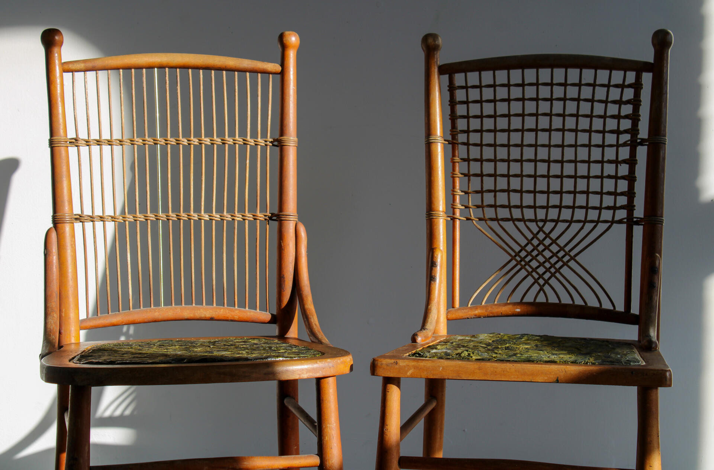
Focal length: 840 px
The larger object between the mottled green seat cover at [192, 351] and the chair seat at [192, 360] turns out to be the chair seat.
The segment joining the mottled green seat cover at [192, 351] and the chair seat at [192, 360] has a length of 2.4 in.
